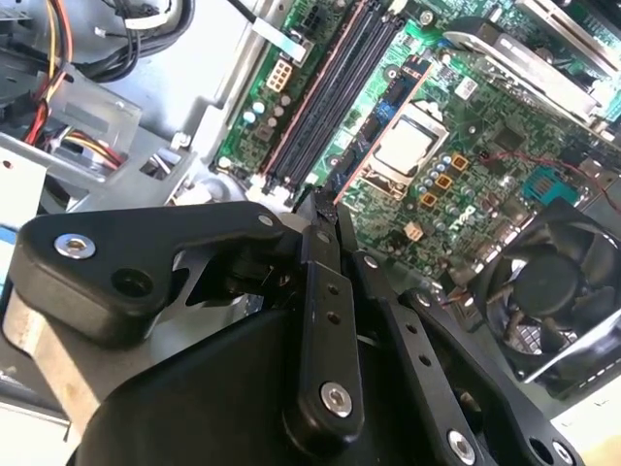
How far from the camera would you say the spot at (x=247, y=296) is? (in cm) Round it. 11 cm
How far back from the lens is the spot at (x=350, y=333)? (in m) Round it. 0.08 m
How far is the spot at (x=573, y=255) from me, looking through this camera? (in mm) 232 mm
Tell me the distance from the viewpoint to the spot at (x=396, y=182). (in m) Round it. 0.30 m
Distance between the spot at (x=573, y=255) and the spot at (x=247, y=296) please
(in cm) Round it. 22 cm
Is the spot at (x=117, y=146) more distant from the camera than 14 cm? Yes
